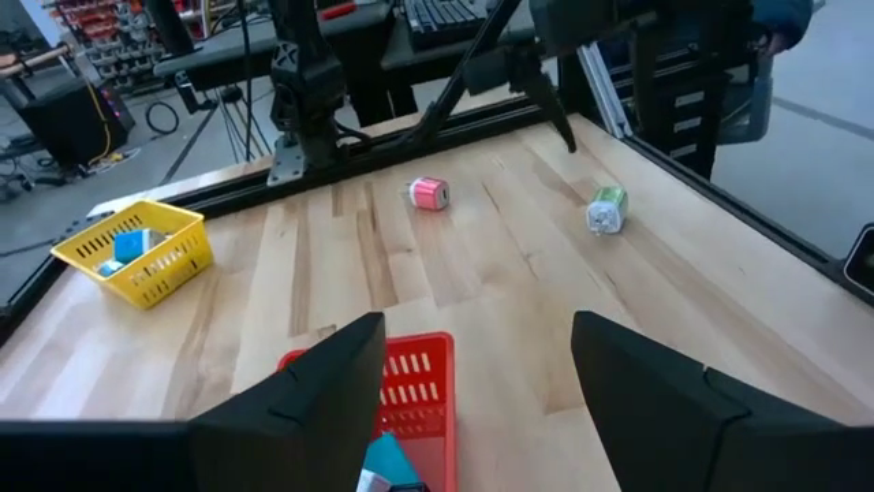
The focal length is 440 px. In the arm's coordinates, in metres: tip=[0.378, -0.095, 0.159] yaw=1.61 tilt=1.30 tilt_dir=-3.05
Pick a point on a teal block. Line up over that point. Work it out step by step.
Teal block: pixel (389, 459)
Spot straight below the gripper: below the image
Error right in the image ≈ -0.071 m
Error up in the image ≈ 0.055 m
Image right, in the arm's axes = (cos(yaw), sin(yaw)) = (cos(1.61), sin(1.61)) = (-0.039, 0.999)
Image up, in the arm's axes = (-sin(yaw), cos(yaw)) = (-0.999, -0.039)
Move = error right × image right + error up × image up = -0.071 × (-0.039, 0.999) + 0.055 × (-0.999, -0.039) = (-0.052, -0.073) m
New position = tip + move = (0.378, -0.095) + (-0.052, -0.073) = (0.326, -0.168) m
Length of the move = √((-0.052)² + (-0.073)²) = 0.090 m
Lined up before the move (within 0.02 m)? 0.090 ≥ 0.02, so no
